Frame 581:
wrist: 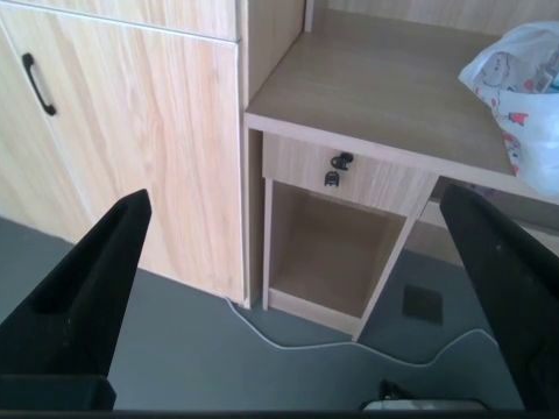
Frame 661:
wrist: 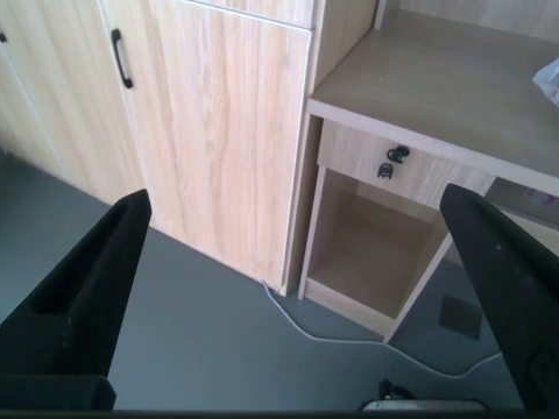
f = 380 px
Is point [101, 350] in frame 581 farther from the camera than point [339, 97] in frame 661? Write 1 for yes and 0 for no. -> 0
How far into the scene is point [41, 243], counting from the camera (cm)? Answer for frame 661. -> 111.3 cm
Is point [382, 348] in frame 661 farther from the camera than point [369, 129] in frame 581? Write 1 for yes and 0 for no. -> 1
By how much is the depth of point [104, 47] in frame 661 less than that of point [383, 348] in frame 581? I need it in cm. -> 25.3 cm
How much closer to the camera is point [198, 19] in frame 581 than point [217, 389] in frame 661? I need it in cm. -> 40.5 cm
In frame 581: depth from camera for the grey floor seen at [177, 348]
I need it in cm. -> 94.2 cm
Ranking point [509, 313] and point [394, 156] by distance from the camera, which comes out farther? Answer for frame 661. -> Point [394, 156]
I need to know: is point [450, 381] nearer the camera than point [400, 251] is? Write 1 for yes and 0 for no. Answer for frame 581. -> 0
